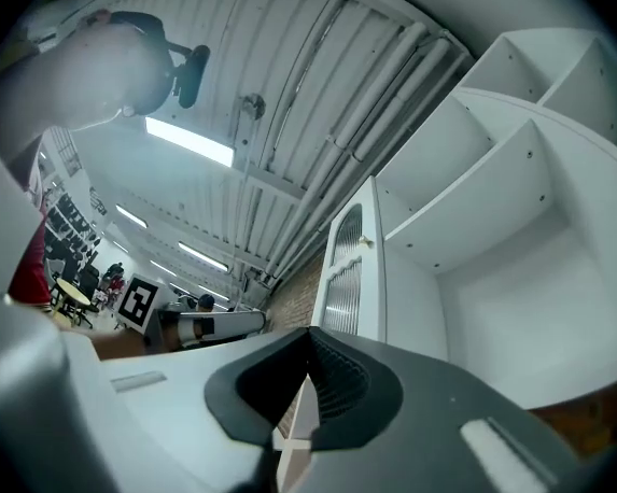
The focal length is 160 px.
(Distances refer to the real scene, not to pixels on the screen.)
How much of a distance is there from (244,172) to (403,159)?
1.498 m

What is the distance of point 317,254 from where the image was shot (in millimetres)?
1916

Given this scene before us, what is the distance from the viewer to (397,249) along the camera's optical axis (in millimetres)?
367

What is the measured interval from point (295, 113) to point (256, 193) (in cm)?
107.3

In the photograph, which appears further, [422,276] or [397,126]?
[397,126]

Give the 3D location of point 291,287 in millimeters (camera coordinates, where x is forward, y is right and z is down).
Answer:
(2287, -250, 597)

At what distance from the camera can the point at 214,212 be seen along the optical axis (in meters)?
2.440

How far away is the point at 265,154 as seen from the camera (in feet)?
5.116

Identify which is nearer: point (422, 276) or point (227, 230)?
point (422, 276)

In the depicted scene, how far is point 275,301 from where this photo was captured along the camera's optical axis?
289.8 cm

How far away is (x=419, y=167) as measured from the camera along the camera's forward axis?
468mm

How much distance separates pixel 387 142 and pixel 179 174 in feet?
8.743

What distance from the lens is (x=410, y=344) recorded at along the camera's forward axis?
24.3 cm

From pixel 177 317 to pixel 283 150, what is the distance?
1713 millimetres

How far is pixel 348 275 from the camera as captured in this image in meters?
0.448

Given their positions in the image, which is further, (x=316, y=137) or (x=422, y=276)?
(x=316, y=137)

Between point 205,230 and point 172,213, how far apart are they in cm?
78.7

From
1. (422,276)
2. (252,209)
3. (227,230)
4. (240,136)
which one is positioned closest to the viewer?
(422,276)

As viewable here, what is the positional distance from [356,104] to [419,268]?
1.383 metres

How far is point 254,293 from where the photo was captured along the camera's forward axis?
3901 millimetres

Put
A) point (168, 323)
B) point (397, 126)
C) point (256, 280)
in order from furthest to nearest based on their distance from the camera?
point (256, 280)
point (397, 126)
point (168, 323)

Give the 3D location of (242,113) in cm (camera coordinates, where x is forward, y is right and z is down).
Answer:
(124.6, -62.9, -126.8)

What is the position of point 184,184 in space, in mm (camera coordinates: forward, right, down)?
(2073, -1896, -956)
